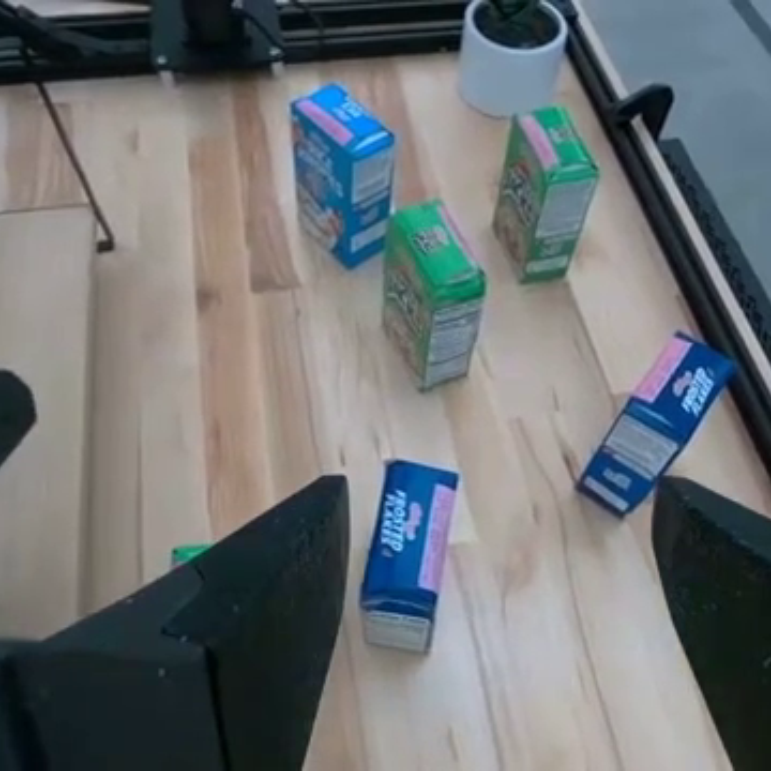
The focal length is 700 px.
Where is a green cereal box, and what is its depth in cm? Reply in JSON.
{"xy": [549, 178], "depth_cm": 49.5}
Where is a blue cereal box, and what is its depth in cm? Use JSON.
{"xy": [343, 142], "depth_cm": 48.9}
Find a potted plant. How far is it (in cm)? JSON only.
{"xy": [497, 35], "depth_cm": 66.6}
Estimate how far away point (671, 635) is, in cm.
45.4
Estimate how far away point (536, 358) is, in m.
0.56
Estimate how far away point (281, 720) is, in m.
0.07
